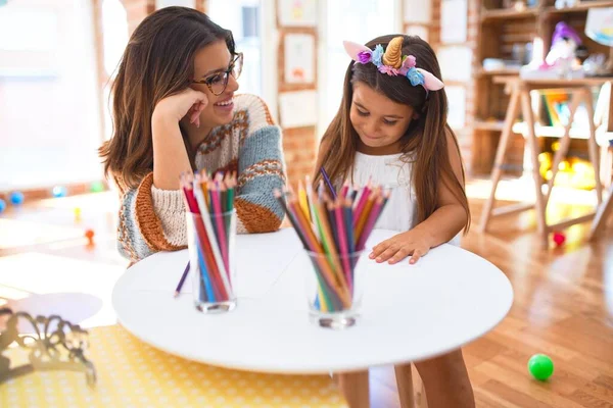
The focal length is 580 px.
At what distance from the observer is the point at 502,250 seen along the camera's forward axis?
2.83 m

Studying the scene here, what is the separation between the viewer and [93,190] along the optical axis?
3.99m

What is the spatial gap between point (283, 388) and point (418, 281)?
0.26 meters

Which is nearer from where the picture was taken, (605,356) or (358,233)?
(358,233)

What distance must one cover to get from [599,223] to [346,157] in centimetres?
215

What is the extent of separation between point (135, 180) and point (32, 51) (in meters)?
3.04

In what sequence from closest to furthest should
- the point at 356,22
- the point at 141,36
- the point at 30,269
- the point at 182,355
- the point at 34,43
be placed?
1. the point at 182,355
2. the point at 141,36
3. the point at 30,269
4. the point at 34,43
5. the point at 356,22

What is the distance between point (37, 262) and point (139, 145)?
1.58 m

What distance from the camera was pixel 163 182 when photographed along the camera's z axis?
3.68 feet

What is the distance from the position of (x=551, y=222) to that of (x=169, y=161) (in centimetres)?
274

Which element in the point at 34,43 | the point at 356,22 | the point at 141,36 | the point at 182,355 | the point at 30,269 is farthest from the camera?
the point at 356,22

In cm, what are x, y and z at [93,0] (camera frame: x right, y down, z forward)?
(-140, -134, 382)

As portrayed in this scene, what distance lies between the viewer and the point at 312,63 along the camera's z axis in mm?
4180

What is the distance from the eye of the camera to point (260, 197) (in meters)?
1.18

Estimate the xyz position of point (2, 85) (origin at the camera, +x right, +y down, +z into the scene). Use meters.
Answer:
(-2.13, -0.84, 4.07)

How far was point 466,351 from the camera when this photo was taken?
181 cm

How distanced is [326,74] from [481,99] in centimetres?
141

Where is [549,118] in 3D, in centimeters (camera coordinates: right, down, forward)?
(182, -64, 436)

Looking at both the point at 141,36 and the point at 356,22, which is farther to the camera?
the point at 356,22

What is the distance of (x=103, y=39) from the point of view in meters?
3.90

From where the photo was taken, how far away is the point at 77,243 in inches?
112

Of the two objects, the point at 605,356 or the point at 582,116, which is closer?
the point at 605,356

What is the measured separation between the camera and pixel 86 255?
8.71 feet
